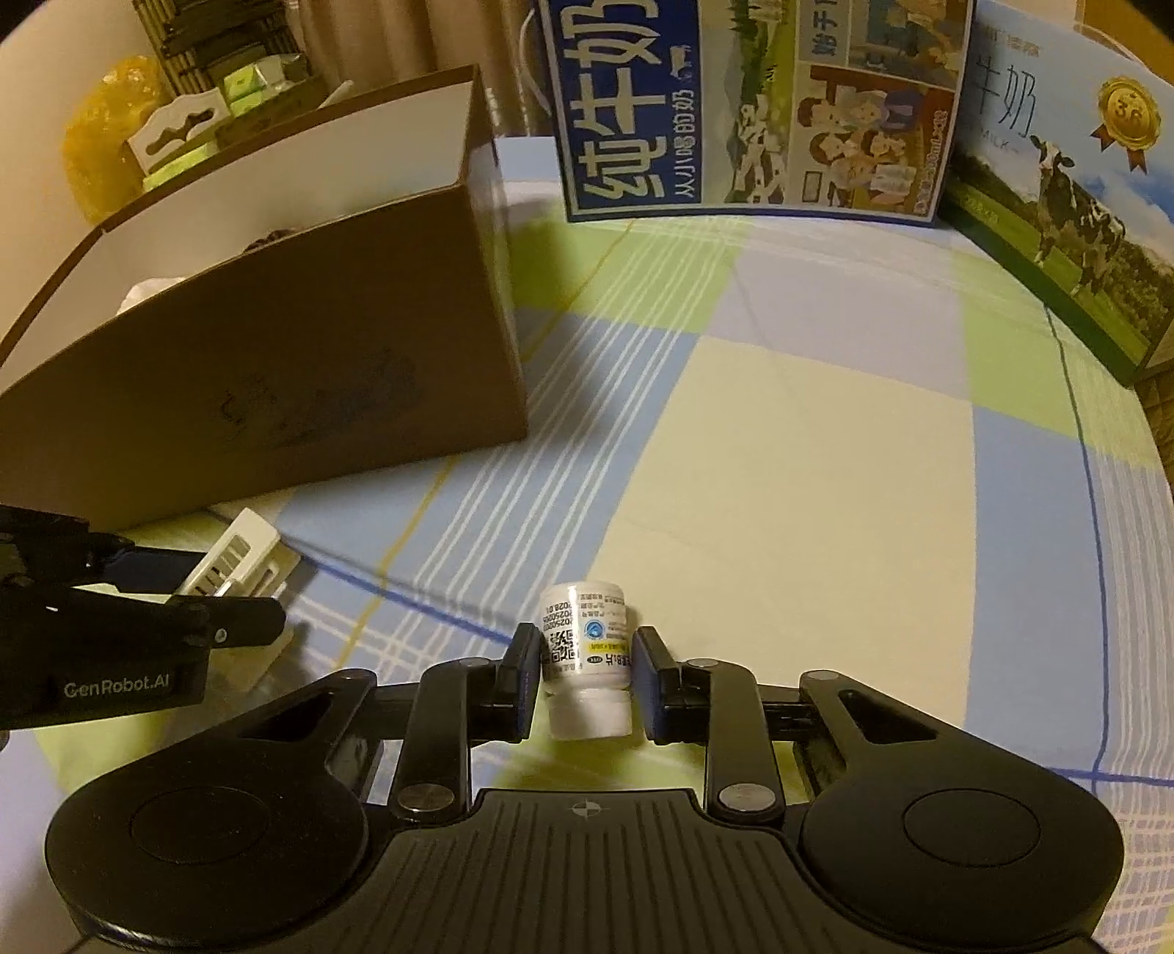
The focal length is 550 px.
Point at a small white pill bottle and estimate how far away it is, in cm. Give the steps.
Location: (585, 617)
Edge pixels: (583, 581), (589, 738)
Span in pixels = √((589 − 583)² + (738 − 581)²) = 157 px
Real span ≈ 4.0 cm
Distance from the camera = focal length × real span / span in pixels = 550 × 4.0 / 157 = 14.0 cm
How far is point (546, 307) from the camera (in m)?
0.285
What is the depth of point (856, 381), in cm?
23.4
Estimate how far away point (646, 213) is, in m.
0.332
